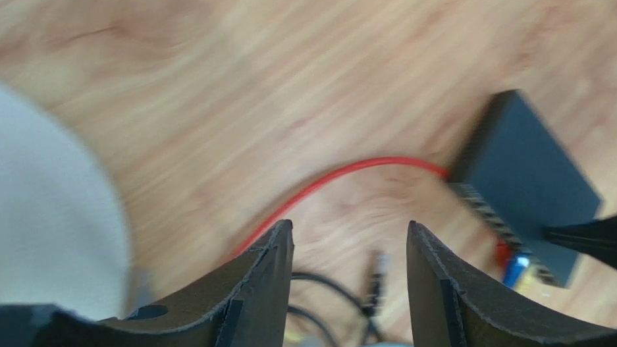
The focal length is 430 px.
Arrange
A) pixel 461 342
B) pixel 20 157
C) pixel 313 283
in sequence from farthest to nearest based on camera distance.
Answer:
pixel 313 283, pixel 20 157, pixel 461 342

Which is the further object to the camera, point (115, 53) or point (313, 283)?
point (313, 283)

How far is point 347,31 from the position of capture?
318 millimetres

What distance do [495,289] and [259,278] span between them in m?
0.050

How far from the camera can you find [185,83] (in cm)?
27.8

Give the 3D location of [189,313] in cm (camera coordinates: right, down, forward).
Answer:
(-2.0, 2.4, 7.4)

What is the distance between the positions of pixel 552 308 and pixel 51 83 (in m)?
0.460

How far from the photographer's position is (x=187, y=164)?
0.280 metres

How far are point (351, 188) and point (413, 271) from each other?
0.197m

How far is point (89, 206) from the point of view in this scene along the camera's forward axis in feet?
0.842

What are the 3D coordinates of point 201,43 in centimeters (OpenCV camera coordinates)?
(-6.7, -8.3, 28.1)

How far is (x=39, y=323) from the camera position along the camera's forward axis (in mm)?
35

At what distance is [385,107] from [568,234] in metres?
0.176

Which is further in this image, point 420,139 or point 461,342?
point 420,139

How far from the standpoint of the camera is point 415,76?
34.0cm

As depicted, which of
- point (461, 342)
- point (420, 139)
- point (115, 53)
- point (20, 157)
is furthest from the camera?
point (420, 139)

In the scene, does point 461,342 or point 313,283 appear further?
point 313,283

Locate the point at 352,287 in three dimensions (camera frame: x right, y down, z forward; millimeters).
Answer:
(34, 87, 324)

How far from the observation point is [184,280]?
280 millimetres

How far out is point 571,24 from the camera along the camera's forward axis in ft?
1.338

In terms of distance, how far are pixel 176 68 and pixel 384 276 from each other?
0.212m

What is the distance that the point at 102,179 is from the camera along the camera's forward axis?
26.1 cm

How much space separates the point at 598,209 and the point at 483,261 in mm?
133
